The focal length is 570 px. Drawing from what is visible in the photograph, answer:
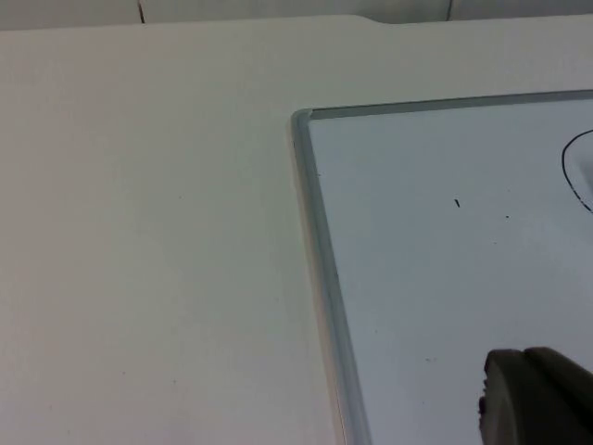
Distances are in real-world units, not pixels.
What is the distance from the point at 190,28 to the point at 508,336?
20.31 inches

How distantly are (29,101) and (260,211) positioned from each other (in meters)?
0.287

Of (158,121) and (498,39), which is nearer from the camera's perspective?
(158,121)

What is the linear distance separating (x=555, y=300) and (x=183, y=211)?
319mm

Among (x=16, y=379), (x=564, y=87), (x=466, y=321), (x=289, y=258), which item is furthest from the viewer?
(x=564, y=87)

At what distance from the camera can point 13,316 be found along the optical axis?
43.2 cm

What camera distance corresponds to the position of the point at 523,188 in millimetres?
536

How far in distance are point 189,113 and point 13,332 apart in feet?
0.917

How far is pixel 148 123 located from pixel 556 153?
16.15 inches

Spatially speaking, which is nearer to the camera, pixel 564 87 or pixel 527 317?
pixel 527 317

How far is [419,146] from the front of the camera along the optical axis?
572 millimetres

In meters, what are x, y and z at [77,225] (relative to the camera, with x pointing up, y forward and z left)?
(0.006, 0.491, 0.191)

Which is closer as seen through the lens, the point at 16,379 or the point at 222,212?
the point at 16,379

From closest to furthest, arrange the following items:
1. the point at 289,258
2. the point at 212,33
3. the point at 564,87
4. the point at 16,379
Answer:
the point at 16,379 → the point at 289,258 → the point at 564,87 → the point at 212,33

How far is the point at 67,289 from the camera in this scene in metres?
0.449

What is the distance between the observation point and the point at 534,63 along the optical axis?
67.7 centimetres

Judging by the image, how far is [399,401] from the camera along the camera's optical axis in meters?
0.397

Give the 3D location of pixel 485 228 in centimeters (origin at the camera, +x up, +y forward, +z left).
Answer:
(0.4, 50.2, -16.3)

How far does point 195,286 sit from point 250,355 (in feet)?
0.251

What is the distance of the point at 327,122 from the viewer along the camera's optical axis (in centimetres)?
59.3

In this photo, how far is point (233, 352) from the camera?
417mm

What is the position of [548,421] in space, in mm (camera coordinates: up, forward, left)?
(-29, 88, -38)

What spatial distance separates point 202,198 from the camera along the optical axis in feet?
1.695
